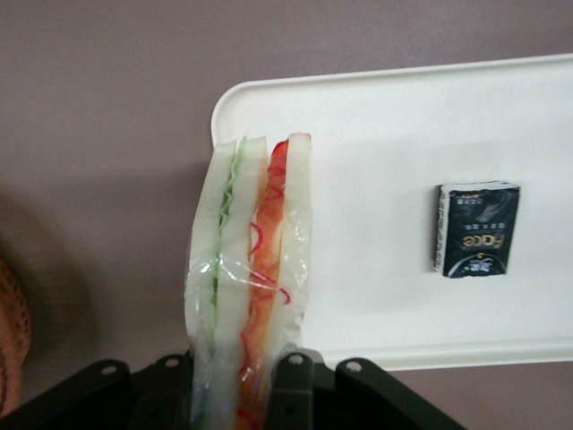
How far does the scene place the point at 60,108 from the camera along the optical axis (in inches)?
10.92

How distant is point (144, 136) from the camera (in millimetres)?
283

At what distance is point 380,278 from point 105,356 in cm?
28.2

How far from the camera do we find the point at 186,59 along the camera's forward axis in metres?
0.265

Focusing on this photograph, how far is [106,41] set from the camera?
0.262 metres

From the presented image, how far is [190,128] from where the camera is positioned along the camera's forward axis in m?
0.280

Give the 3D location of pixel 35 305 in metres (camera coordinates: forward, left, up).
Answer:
(0.330, 0.243, -0.082)

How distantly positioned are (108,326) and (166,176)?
164 mm

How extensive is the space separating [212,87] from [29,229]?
0.209 metres

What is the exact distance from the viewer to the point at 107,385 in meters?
0.100

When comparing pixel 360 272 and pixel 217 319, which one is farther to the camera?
pixel 360 272

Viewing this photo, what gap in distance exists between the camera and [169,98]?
0.274 metres

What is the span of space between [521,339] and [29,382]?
0.496m

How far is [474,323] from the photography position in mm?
328

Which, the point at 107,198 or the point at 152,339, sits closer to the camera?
the point at 107,198

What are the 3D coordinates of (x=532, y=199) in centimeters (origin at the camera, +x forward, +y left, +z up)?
(29.3, -20.7, 1.7)

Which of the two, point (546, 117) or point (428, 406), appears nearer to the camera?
point (428, 406)

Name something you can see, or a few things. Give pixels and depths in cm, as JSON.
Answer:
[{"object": "tray", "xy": [386, 160], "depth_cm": 28.4}, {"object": "sandwich", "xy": [251, 268], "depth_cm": 13.6}]
